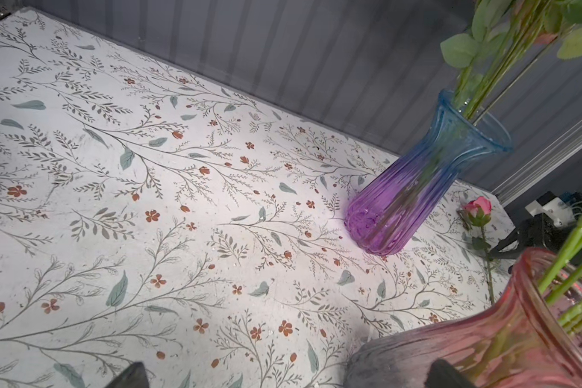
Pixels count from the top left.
Input: Does the pink vase at x=507, y=347 lie closer than 10in to the tips of the claw?
Output: yes
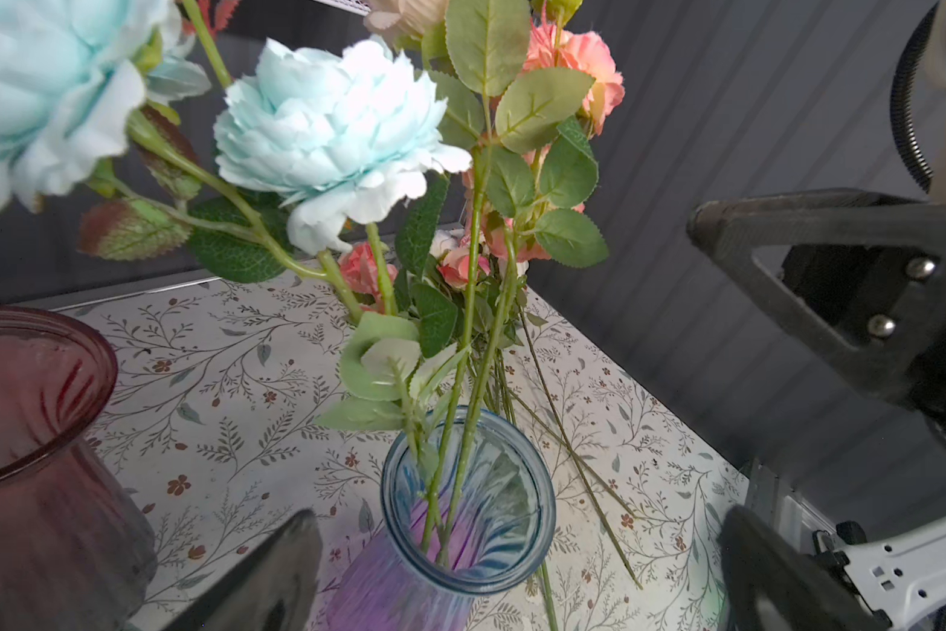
Input: Does the pale blue flower at x=328, y=127 lie closer than 2in to the tips of the claw?
Output: no
